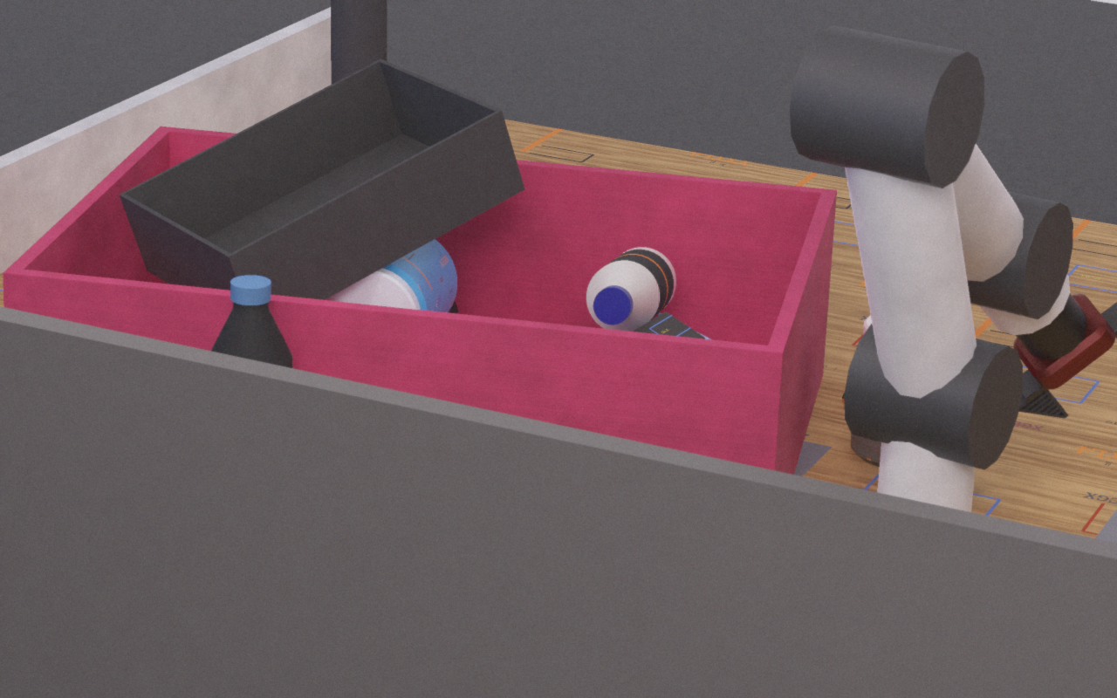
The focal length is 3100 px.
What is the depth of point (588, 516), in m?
1.76
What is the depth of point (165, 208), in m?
2.53
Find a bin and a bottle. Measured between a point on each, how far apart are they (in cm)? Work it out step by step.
Bin: pixel (318, 170), depth ≈ 259.9 cm
Bottle: pixel (631, 290), depth ≈ 245.7 cm
Offset across the image ≈ 27.9 cm
Depth offset = 259.9 - 245.7 = 14.2 cm
Straight-line distance = √(offset across the image² + depth offset²) = √(27.9² + 14.2²) = 31.3 cm
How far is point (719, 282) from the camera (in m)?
2.68
